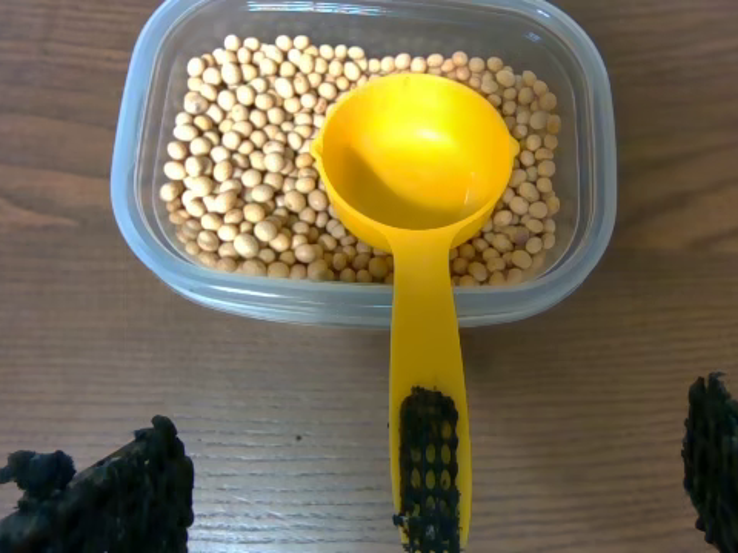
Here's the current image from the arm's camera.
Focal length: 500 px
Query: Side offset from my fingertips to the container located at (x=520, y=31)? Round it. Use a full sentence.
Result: The sideways correction needed to align the end effector with the container located at (x=520, y=31) is 0.04 metres right.
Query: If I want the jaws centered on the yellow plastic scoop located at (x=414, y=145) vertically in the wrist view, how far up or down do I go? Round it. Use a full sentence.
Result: In the gripper's frame, the yellow plastic scoop located at (x=414, y=145)'s up/down displacement from the approach line is 0.04 metres up.
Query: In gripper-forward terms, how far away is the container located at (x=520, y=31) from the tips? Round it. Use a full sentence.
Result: The along-axis distance from the fingertips to the container located at (x=520, y=31) works out to 0.13 metres.
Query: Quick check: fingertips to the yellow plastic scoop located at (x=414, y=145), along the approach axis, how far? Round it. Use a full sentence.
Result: The along-axis distance from the fingertips to the yellow plastic scoop located at (x=414, y=145) works out to 0.12 metres.
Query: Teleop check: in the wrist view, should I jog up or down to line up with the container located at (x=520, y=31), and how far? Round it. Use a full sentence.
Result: In the gripper's frame, the container located at (x=520, y=31)'s up/down displacement from the approach line is 0.08 metres up.
